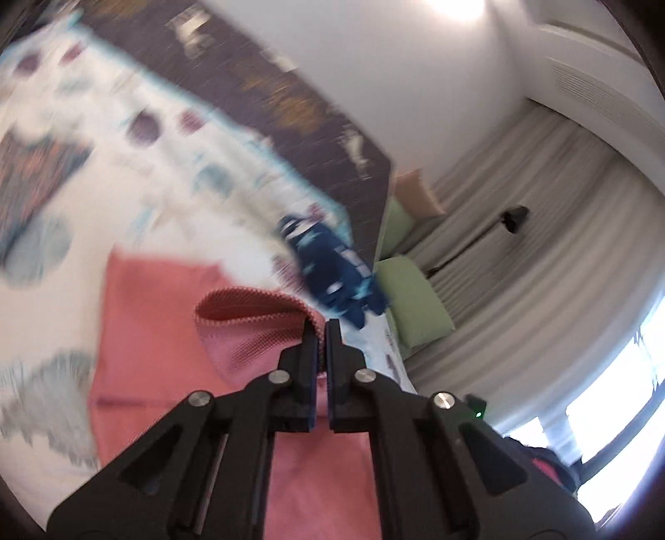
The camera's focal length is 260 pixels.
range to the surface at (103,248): 224 millimetres
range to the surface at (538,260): 1036 millimetres
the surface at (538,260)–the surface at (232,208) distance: 1492 millimetres
